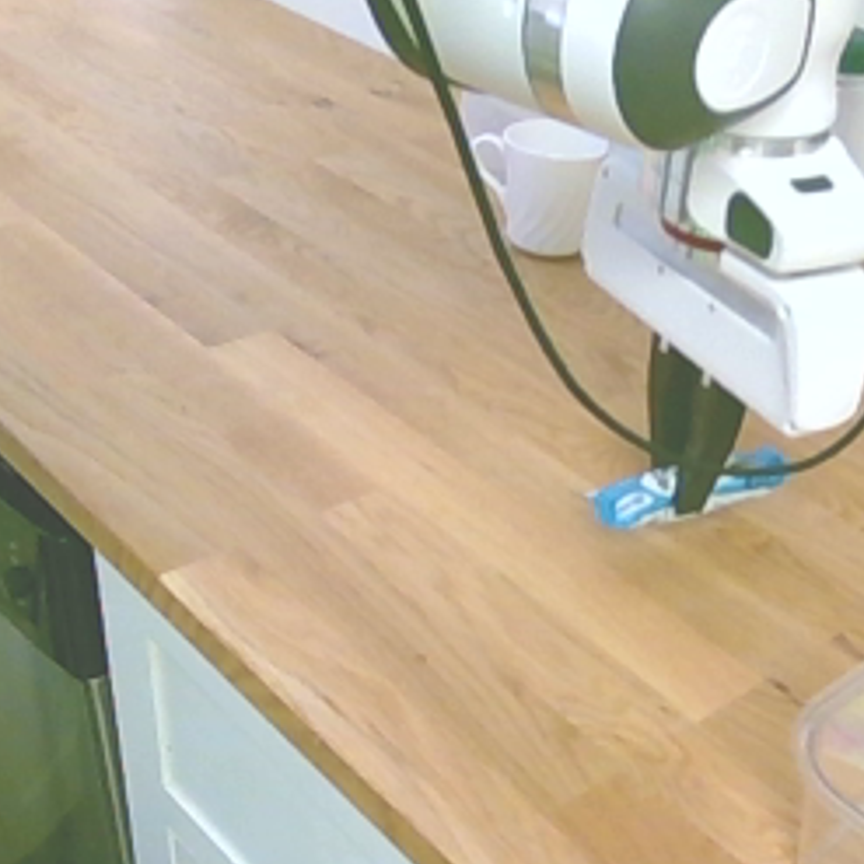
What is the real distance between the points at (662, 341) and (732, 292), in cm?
7.7
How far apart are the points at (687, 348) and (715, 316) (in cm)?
3.1
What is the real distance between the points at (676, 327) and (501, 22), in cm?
19.7
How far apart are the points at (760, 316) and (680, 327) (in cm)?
6.4
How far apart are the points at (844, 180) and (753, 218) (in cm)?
5.3
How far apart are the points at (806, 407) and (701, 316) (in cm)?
8.3
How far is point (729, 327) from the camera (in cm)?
64.2
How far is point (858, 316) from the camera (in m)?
0.600
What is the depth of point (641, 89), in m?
0.502
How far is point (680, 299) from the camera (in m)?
0.672
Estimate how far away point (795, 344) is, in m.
0.593
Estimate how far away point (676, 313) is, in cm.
67.8
